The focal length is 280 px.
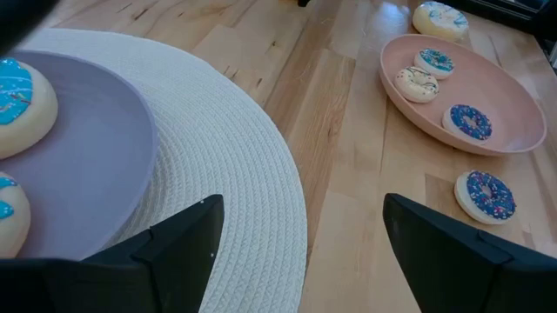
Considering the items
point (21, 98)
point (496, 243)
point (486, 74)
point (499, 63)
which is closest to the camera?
point (496, 243)

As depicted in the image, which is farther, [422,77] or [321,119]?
[422,77]

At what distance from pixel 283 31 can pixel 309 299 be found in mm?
307

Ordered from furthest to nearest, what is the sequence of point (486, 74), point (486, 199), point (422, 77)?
point (486, 74)
point (422, 77)
point (486, 199)

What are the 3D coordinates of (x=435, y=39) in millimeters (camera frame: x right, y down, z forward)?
(206, -160, 372)

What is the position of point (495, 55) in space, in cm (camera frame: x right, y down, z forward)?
(34.3, -16.6, 44.5)

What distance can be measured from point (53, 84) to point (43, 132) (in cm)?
5.4

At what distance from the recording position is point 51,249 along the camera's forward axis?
0.153m

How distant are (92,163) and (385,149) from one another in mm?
241

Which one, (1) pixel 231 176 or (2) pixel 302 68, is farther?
(2) pixel 302 68

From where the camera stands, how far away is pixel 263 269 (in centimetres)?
17.6

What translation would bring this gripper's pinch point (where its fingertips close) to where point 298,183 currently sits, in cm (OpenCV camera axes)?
(0.4, 0.0, 11.1)

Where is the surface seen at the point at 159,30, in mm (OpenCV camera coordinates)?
(-132, -140, 305)

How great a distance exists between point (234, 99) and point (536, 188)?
12.24 inches

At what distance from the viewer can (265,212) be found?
20.0cm

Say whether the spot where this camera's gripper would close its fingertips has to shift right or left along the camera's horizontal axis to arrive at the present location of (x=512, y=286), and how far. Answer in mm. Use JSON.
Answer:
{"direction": "right", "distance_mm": 35}

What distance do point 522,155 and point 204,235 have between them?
1.193ft

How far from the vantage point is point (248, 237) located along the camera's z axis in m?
0.186

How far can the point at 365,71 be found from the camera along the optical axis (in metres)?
0.338

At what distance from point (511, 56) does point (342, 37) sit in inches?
11.98

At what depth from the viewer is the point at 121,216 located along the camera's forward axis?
0.548ft

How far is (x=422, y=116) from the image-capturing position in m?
0.270

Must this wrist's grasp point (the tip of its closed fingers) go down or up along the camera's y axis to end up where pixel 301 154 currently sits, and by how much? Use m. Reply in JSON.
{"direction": "up", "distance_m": 0.023}

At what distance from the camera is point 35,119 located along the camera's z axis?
0.180m

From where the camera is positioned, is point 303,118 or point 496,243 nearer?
point 496,243

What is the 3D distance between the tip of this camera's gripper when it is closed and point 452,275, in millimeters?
53

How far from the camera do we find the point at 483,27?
1.655 feet
